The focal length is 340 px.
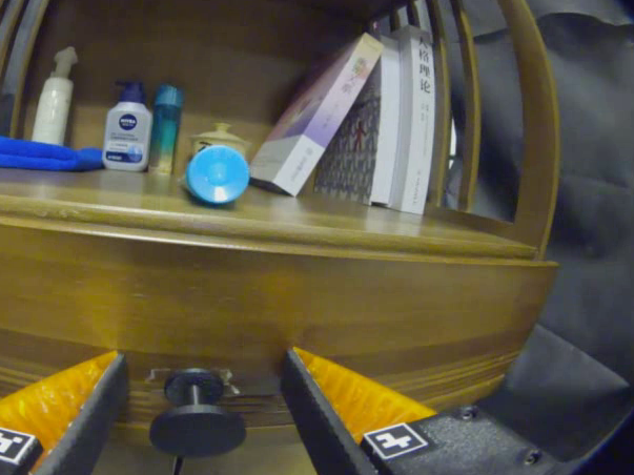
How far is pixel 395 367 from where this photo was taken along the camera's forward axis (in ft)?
0.61

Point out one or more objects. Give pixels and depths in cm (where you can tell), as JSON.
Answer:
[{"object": "drawer knob", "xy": [197, 416], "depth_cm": 9.6}, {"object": "counter", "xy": [26, 193]}, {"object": "blue roll", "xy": [218, 174], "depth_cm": 16.1}]

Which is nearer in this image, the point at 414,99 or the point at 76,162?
the point at 76,162

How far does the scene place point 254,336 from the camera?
14.1cm

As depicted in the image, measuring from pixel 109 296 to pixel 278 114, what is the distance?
439 millimetres

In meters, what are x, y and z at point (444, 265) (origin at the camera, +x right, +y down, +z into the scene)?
(0.071, 0.017, 0.174)

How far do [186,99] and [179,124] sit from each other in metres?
0.05

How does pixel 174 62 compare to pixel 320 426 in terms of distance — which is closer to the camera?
pixel 320 426

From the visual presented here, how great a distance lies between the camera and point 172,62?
396 millimetres

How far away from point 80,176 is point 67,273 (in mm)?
194

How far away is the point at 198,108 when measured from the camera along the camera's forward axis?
43.0 cm

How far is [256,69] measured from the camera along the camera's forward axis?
0.45 metres

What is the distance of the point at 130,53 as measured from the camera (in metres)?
0.36

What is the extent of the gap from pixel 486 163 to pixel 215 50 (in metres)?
0.75

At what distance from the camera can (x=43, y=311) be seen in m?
0.10

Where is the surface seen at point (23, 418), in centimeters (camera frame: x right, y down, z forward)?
(-8.0, 6.8, 5.8)

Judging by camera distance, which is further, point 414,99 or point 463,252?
point 414,99

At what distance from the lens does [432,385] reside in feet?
0.69
